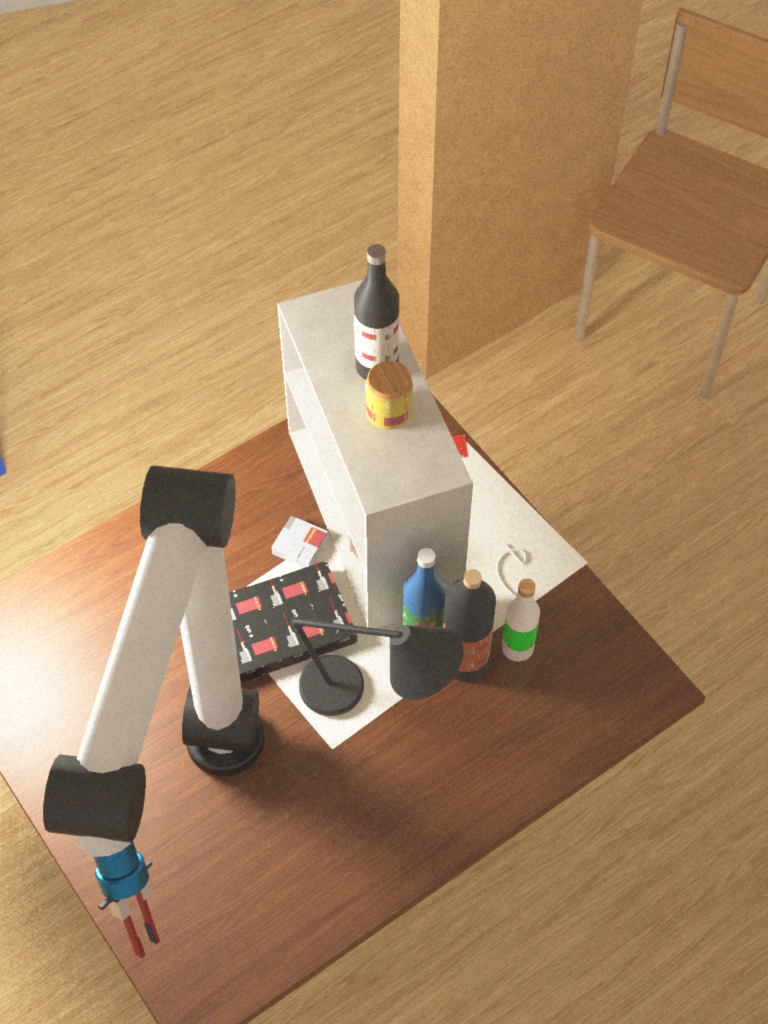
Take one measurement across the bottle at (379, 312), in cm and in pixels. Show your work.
Actual size: about 7.3 cm
Endpoints: (354, 312), (398, 312)
Apparent size = 398 - 354 = 44 px
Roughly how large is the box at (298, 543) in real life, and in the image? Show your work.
Actual size: about 8.6 cm
Endpoints: (290, 561), (309, 523)
Apparent size = sqrt((309 - 290)^2 + (561 - 523)^2) = 42 px
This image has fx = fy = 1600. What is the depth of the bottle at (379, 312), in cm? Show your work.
Depth = focal length * actual size / apparent size = 1600 * 7.3 / 44 = 265.5 cm
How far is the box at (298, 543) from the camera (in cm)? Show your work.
Depth = focal length * actual size / apparent size = 1600 * 8.6 / 42 = 327.6 cm
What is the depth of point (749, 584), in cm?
401.5
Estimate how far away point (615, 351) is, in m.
4.406
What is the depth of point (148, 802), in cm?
282.1
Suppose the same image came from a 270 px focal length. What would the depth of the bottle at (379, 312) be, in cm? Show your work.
Depth = focal length * actual size / apparent size = 270 * 7.3 / 44 = 44.8 cm
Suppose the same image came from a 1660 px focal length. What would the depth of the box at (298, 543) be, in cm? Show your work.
Depth = focal length * actual size / apparent size = 1660 * 8.6 / 42 = 339.9 cm
